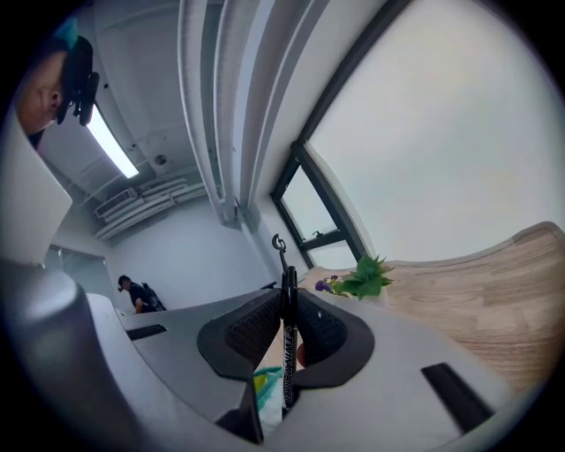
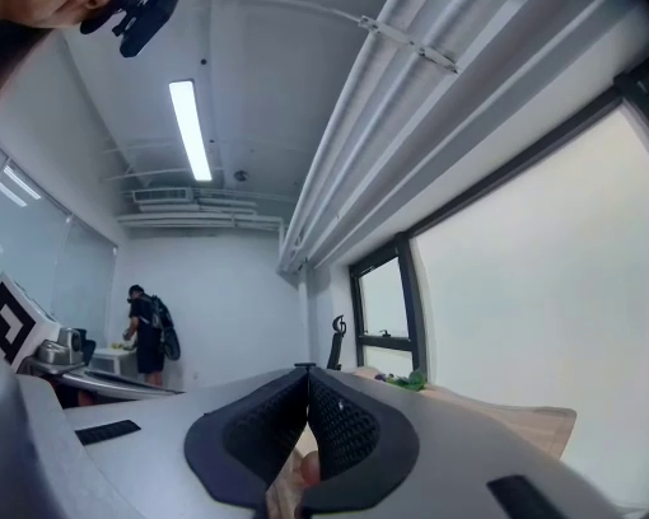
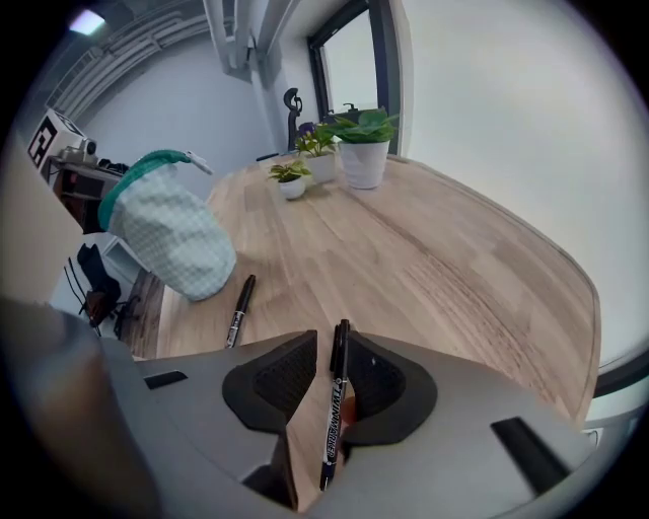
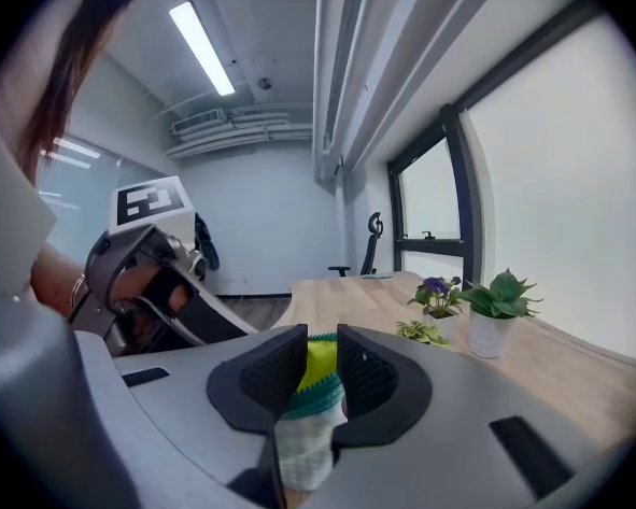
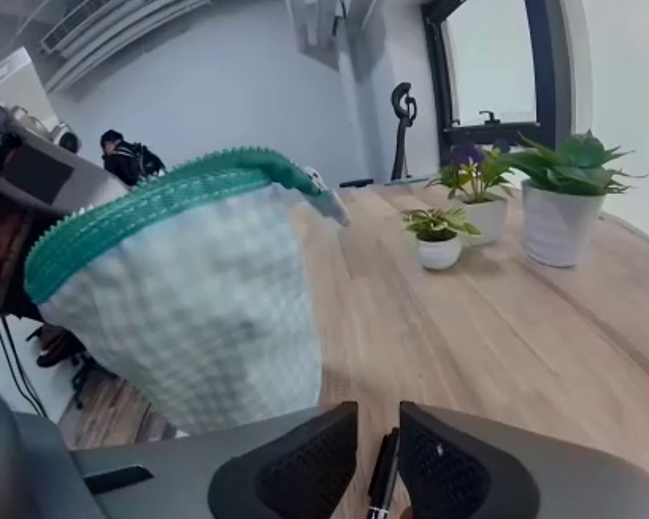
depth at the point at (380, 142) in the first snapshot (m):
0.6
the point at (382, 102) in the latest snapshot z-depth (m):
1.7
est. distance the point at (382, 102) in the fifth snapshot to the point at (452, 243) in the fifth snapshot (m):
1.9
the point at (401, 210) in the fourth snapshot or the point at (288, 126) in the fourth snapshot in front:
point at (401, 210) in the fourth snapshot
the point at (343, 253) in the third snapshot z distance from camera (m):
0.2
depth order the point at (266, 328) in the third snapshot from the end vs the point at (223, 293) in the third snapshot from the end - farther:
point at (223, 293) in the third snapshot from the end
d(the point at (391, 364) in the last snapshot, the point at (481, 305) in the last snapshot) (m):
0.1
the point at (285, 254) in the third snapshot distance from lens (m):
0.2
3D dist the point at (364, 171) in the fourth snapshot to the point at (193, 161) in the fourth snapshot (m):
3.3
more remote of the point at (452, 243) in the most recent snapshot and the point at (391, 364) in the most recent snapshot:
point at (452, 243) in the most recent snapshot
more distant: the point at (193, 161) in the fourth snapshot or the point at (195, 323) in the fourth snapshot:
point at (193, 161) in the fourth snapshot
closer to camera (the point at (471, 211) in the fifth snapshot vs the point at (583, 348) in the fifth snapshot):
point at (583, 348) in the fifth snapshot
